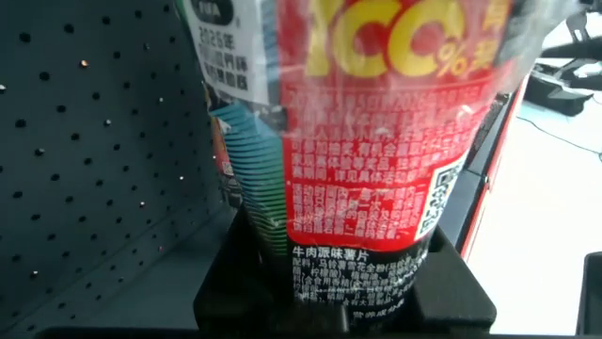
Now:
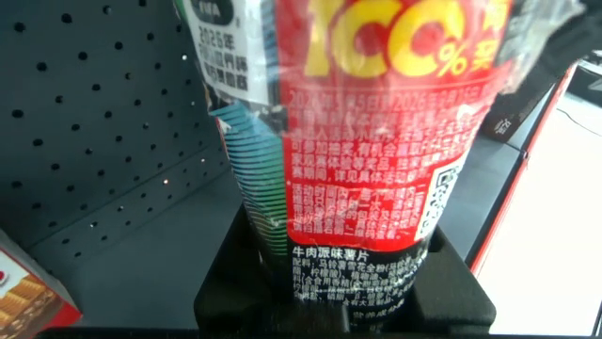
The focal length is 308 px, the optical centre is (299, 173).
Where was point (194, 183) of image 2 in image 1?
[181, 234]
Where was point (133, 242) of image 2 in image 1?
[126, 298]
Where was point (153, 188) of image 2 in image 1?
[144, 242]
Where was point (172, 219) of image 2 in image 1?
[162, 272]
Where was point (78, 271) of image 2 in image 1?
hidden
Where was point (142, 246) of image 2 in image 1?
[135, 301]
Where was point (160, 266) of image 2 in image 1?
[153, 319]
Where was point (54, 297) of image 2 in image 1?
out of view
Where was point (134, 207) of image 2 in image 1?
[126, 264]
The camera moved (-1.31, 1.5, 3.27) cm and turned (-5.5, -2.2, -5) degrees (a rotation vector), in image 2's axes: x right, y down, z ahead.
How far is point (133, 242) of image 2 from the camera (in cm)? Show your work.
In image 1: (126, 298)
Lens distortion: small
Without the rotation = (126, 298) rotated by (5.5, 2.2, 5) degrees = (138, 249)
Shift in y = 249 − 242 = 7 px, too small to triangulate
Depth ≈ 30.6 cm
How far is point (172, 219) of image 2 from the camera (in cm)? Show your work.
In image 1: (162, 272)
Lens distortion: small
Without the rotation = (162, 272) rotated by (5.5, 2.2, 5) degrees = (172, 228)
Shift in y = 228 − 219 = 9 px, too small to triangulate
Depth ≈ 32.5 cm
